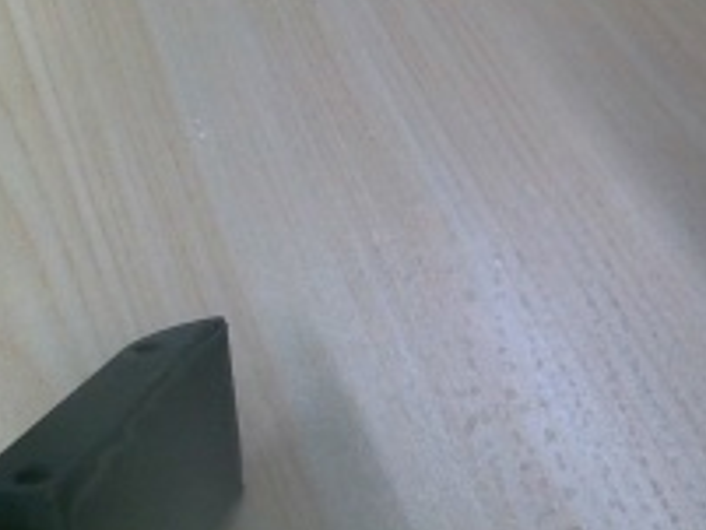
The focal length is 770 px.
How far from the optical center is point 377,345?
11.3cm

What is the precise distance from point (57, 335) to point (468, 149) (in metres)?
0.071

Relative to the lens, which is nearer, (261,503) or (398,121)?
(261,503)

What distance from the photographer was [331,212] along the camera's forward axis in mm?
127

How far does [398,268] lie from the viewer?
12.0cm

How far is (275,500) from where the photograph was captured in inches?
4.06

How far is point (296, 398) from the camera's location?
111mm

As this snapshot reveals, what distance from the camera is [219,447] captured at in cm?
8.7

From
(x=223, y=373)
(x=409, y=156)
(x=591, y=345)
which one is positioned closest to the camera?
(x=223, y=373)

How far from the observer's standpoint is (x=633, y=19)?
0.465 feet

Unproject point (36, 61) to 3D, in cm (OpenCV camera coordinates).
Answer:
(-5.8, -3.8, 15.6)

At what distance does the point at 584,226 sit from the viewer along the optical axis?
0.390 ft

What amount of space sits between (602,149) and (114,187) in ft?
0.270

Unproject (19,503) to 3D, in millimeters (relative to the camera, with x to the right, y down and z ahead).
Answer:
(-24, 17, 59)

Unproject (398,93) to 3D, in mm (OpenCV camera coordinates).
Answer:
(9, -31, 139)

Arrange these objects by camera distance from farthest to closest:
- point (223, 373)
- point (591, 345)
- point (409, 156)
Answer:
point (409, 156) → point (591, 345) → point (223, 373)

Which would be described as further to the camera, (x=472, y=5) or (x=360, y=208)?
(x=472, y=5)

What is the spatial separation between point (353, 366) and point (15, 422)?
4.8cm

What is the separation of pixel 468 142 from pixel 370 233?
0.080 feet

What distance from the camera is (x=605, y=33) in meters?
0.141

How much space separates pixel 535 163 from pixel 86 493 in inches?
3.54

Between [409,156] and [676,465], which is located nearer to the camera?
[676,465]

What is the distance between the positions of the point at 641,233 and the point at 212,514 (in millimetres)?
75
